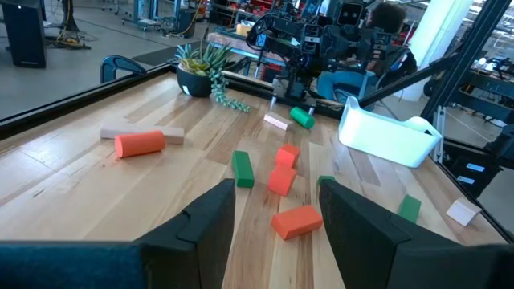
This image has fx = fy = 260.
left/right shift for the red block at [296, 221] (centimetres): right by 3.5
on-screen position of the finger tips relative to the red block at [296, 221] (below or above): above
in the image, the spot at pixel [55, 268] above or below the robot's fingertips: below
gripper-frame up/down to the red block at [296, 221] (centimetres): down by 13.4
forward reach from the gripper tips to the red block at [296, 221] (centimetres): 16.6
